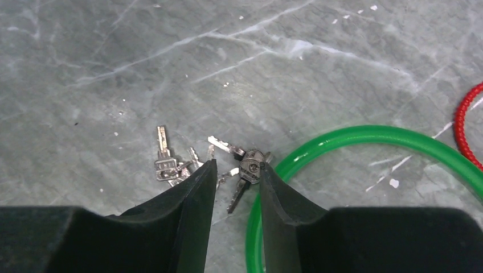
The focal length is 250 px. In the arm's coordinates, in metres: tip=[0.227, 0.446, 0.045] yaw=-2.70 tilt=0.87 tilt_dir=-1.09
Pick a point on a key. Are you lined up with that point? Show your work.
Key: at (244, 184)
Going straight down, the gripper lands at: (240, 160)
Gap right in the image ≈ 0.002 m
Gap up in the image ≈ -0.017 m
Image right, in the arm's axes = (cos(yaw), sin(yaw)) = (cos(-2.70), sin(-2.70)) = (-0.904, -0.427)
Image up, in the arm's axes = (-sin(yaw), cos(yaw)) = (0.427, -0.904)
Move = gap right × image right + gap up × image up = 0.002 × (-0.904, -0.427) + (-0.017) × (0.427, -0.904) = (-0.009, 0.015) m
New position = tip + move = (0.227, 0.446) + (-0.009, 0.015) = (0.218, 0.461) m
Distance to move = √((-0.009)² + 0.015²) = 0.017 m
Lined up (within 0.02 m)? 0.017 < 0.02, so yes
